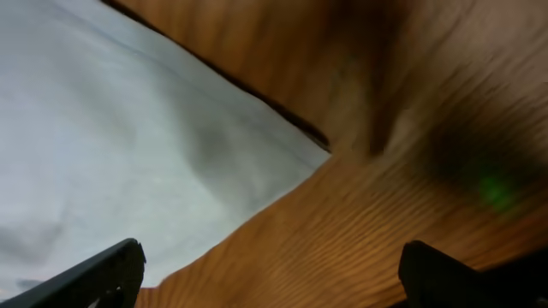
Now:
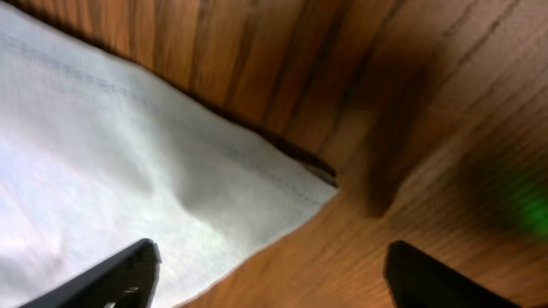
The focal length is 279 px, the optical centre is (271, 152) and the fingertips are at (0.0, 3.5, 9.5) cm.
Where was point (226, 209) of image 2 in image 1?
[228, 175]
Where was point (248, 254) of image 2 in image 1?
[244, 220]
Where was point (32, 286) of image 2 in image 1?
[28, 255]
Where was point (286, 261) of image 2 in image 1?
[277, 228]
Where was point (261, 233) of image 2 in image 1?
[259, 199]
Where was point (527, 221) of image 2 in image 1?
[480, 186]
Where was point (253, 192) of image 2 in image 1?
[255, 158]
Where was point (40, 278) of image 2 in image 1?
[38, 246]
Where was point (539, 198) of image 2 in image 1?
[488, 164]
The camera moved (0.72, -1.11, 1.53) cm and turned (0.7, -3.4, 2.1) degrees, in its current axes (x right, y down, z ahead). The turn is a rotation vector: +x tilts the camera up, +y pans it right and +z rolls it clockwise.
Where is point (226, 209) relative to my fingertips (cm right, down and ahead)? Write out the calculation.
In image 1: (228, 175)
Lens distortion: small
With the camera's turn undone = (228, 175) rotated by (-0.7, 3.4, -2.1) degrees = (246, 180)
Parallax in y = 180 - 209 = -29 px
Pixels from centre = 180 - 152 = 28 px
Depth = (focal length * move down - pixels from centre * move ahead) / parallax = (279 * (-1.11) - 28 * 1.53) / (-29) = (-309.69 - 42.84) / (-29) = -352.53 / (-29) = 12.2 cm
Right of the camera = (x - centre x) * depth / focal length = (226 - 271) * 12.2 / 279 = -2.0 cm
Down from the camera = (y - centre y) * depth / focal length = (209 - 152) * 12.2 / 279 = 2.5 cm
From the fingertips = (right, down, depth) - fingertips = (-2.0, 2.5, 12.2) - (0.0, 3.5, 9.5) = (-2.0, -1.0, 2.7) cm
Between the fingers? no
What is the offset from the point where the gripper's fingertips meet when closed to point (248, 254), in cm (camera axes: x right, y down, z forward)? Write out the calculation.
In image 1: (244, 220)
Lens distortion: small
With the camera's turn undone = (244, 220) rotated by (-0.7, 3.4, -2.1) degrees = (263, 224)
Parallax in y = 224 - 254 = -30 px
Pixels from centre = 224 - 152 = 72 px
Depth = (focal length * move down - pixels from centre * move ahead) / parallax = (279 * (-1.11) - 72 * 1.53) / (-30) = (-309.69 - 110.16) / (-30) = -419.85 / (-30) = 14.0 cm
Right of the camera = (x - centre x) * depth / focal length = (248 - 271) * 14.0 / 279 = -1.2 cm
Down from the camera = (y - centre y) * depth / focal length = (254 - 152) * 14.0 / 279 = 5.1 cm
From the fingertips = (right, down, depth) - fingertips = (-1.2, 5.1, 14.0) - (0.0, 3.5, 9.5) = (-1.2, 1.6, 4.5) cm
Between the fingers? no
